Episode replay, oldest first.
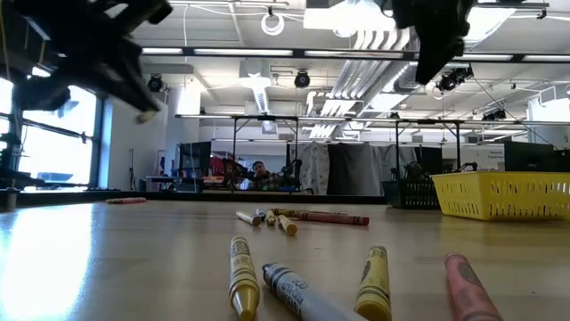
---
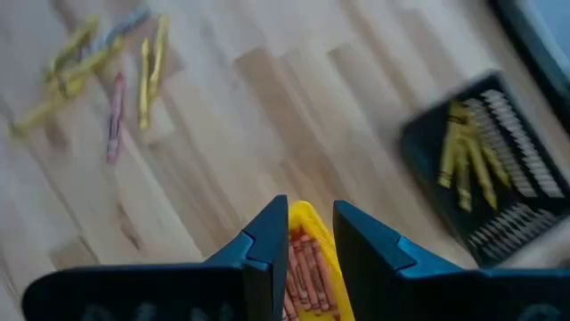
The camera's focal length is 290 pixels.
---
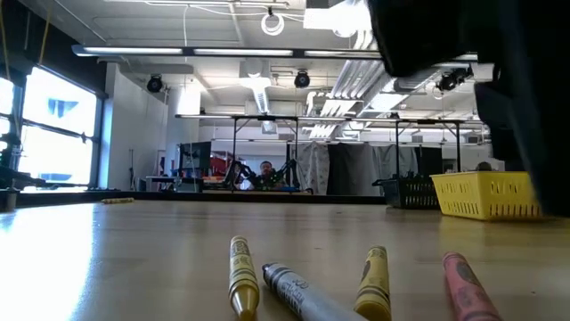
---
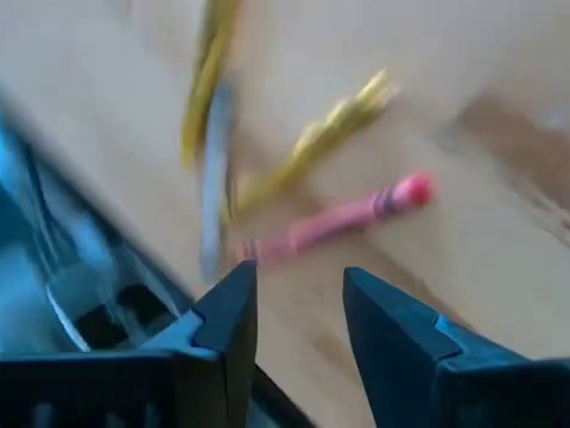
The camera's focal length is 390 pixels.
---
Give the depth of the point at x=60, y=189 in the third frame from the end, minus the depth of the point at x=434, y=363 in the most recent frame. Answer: 9.2 in
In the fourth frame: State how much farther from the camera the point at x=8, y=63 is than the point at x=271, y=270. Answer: 2.2 in
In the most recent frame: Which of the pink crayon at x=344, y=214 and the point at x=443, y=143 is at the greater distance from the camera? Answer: The pink crayon at x=344, y=214
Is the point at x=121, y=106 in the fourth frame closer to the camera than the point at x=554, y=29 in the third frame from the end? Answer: Yep
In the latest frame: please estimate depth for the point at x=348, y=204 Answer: 5.2 in
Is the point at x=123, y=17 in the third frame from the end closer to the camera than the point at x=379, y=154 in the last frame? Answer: Nope
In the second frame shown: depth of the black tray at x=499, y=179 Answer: 12.2 in
